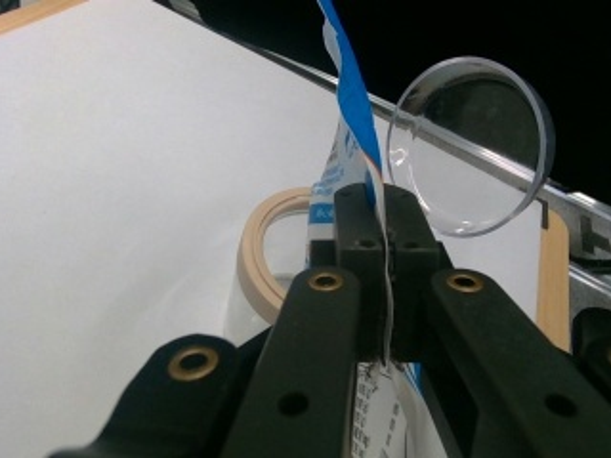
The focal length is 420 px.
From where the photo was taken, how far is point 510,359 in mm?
56

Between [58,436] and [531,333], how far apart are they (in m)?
0.231

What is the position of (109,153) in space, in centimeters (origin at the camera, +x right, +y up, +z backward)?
(-14.5, 5.6, -32.1)

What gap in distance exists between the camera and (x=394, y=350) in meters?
0.089

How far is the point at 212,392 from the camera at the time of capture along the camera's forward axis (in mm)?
57

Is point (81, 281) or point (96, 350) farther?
point (81, 281)

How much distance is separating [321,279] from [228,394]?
0.029 m

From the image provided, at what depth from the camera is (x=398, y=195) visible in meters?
0.121

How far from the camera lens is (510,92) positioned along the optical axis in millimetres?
168

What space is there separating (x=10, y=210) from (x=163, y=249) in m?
0.094

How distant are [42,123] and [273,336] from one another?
33.4 centimetres

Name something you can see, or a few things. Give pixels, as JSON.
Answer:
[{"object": "clear disc", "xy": [472, 145]}]

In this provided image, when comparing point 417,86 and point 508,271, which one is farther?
point 508,271

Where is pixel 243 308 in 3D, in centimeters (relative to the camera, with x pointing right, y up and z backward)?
(-3.0, -3.9, -20.7)

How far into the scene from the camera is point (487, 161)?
185mm

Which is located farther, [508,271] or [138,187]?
[508,271]

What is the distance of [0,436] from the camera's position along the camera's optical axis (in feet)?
0.680

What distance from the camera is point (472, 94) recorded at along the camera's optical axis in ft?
0.607
